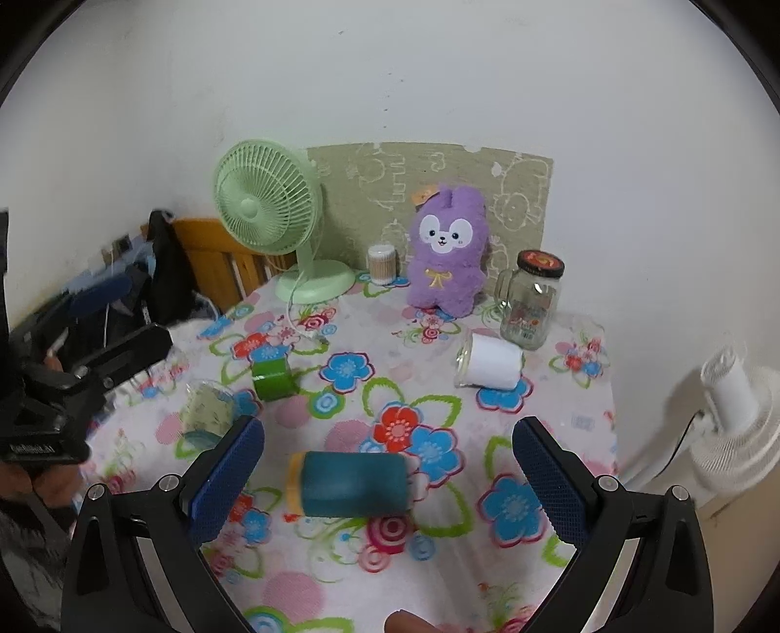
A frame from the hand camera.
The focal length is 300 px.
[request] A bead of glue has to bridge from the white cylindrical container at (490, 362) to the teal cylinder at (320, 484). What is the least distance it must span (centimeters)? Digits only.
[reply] 14.3
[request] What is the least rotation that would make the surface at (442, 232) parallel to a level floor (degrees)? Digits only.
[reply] 56
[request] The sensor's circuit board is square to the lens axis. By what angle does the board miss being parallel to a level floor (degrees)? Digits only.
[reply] 55
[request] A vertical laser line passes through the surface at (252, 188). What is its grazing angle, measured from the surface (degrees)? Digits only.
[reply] 10
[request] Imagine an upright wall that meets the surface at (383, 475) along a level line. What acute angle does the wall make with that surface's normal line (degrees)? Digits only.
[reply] 12
